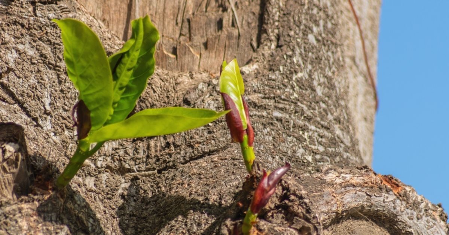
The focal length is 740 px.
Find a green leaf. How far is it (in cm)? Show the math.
Location: (156, 123)
Edges: (87, 136), (227, 111)
Span in pixels = sqrt((227 - 87)^2 + (136 - 111)^2) = 142 px
True span ≈ 5.7 cm
Distance = focal length * true span / span in pixels = 740 * 5.7 / 142 = 29.7 cm
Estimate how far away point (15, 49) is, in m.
0.36
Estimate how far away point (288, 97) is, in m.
0.41
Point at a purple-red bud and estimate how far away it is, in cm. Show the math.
Location: (237, 120)
Edges: (225, 93), (249, 145)
Span in pixels = sqrt((249 - 225)^2 + (145 - 93)^2) = 57 px
True span ≈ 2.5 cm
Distance = focal length * true span / span in pixels = 740 * 2.5 / 57 = 32.5 cm
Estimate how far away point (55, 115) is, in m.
0.36
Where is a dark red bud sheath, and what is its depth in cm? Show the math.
Location: (248, 124)
Edges: (243, 95), (252, 146)
Span in pixels = sqrt((252 - 243)^2 + (146 - 95)^2) = 52 px
True span ≈ 2.2 cm
Distance = focal length * true span / span in pixels = 740 * 2.2 / 52 = 31.3 cm
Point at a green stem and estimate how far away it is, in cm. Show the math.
Location: (76, 162)
Edges: (57, 187), (99, 142)
Span in pixels = sqrt((99 - 57)^2 + (187 - 142)^2) = 62 px
True span ≈ 2.6 cm
Distance = focal length * true span / span in pixels = 740 * 2.6 / 62 = 31.0 cm
